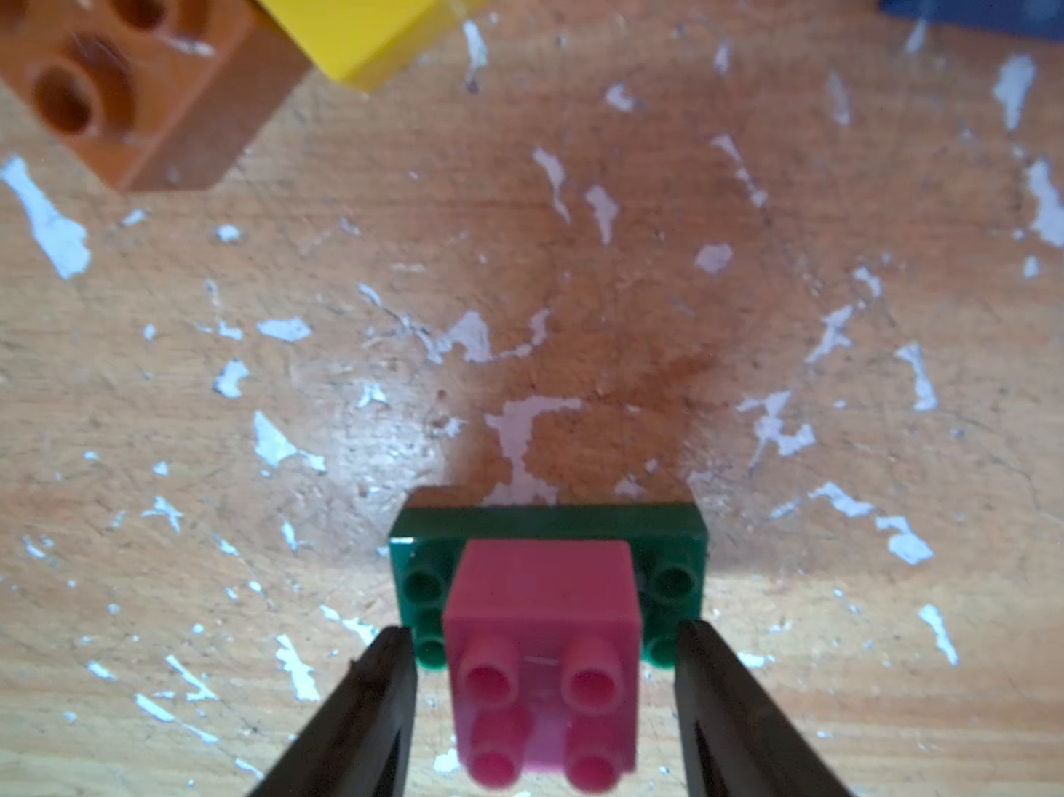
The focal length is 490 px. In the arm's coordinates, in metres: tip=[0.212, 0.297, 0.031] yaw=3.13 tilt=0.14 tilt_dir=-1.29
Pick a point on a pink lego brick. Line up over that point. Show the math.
Pink lego brick: at (544, 702)
Spot straight below the gripper: (547, 650)
Offset right in the image ~ 0.000 m
Offset up in the image ~ 0.005 m (measured in the arm's xy plane; from this camera angle, the point appears below the landing spot)
Image right, in the arm's axes = (cos(yaw), sin(yaw)) = (cos(3.13), sin(3.13)) = (-1.000, 0.012)
Image up, in the arm's axes = (-sin(yaw), cos(yaw)) = (-0.012, -1.000)
Move = offset right * image right + offset up * image up = 0.000 * (-1.000, 0.012) + 0.005 * (-0.012, -1.000) = (0.000, -0.005) m
New position = tip + move = (0.212, 0.297) + (0.000, -0.005) = (0.212, 0.292) m
Length of the move = sqrt(0.000**2 + (-0.005)**2) = 0.005 m
Lined up already (within 0.02 m)? 0.005 < 0.02, so yes
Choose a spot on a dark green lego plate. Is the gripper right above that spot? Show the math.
Dark green lego plate: at (544, 524)
Spot straight below the gripper: (547, 650)
Offset right in the image ~ -0.001 m
Offset up in the image ~ 0.019 m
Image right, in the arm's axes = (cos(yaw), sin(yaw)) = (cos(3.13), sin(3.13)) = (-1.000, 0.012)
Image up, in the arm's axes = (-sin(yaw), cos(yaw)) = (-0.012, -1.000)
Move = offset right * image right + offset up * image up = -0.001 * (-1.000, 0.012) + 0.019 * (-0.012, -1.000) = (0.001, -0.019) m
New position = tip + move = (0.212, 0.297) + (0.001, -0.019) = (0.213, 0.278) m
Length of the move = sqrt(0.001**2 + (-0.019)**2) = 0.019 m
Lined up (within 0.02 m)? 0.019 < 0.02, so yes
